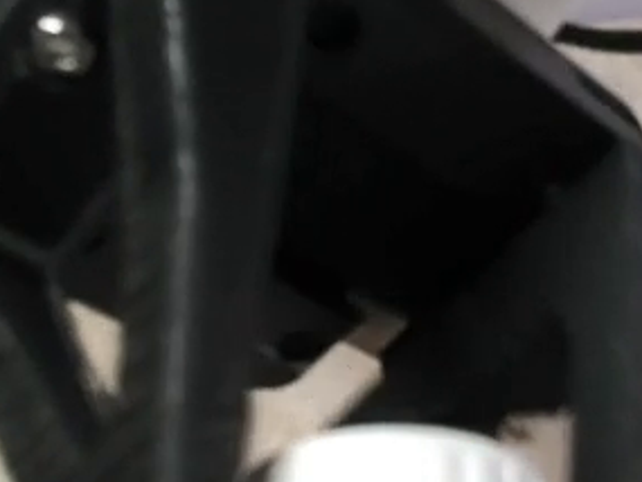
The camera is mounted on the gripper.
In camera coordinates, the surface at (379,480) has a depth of 0.090 metres.
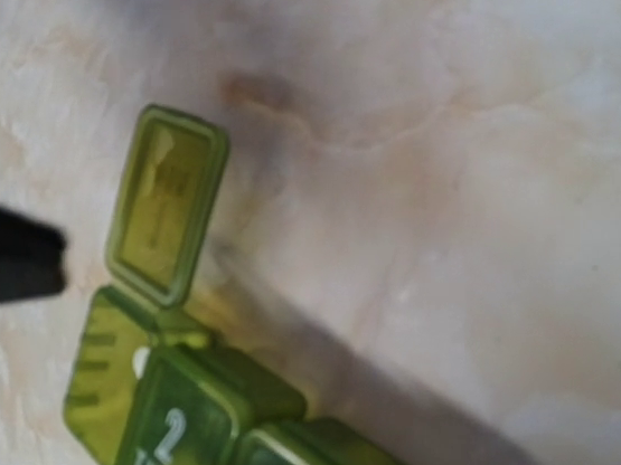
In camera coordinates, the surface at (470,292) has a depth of 0.102 metres.
